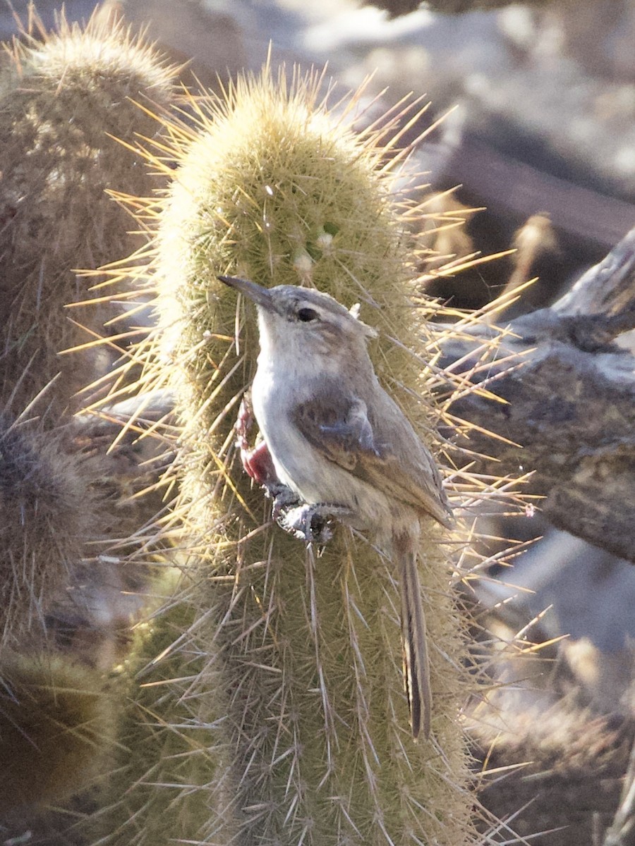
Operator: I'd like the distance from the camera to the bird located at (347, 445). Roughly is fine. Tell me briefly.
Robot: The bird located at (347, 445) has a depth from the camera of 34 centimeters.
